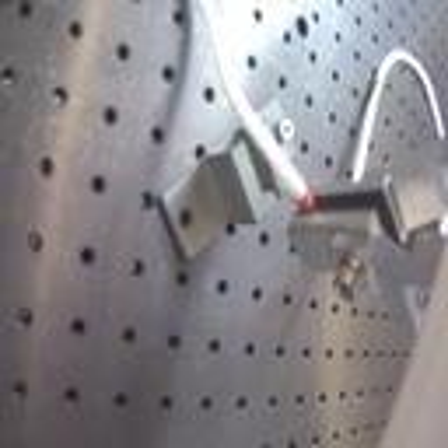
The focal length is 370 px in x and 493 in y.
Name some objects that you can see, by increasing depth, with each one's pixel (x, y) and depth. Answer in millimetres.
gray metal bracket: [232, 183], 173 mm
white cable: [358, 162], 257 mm

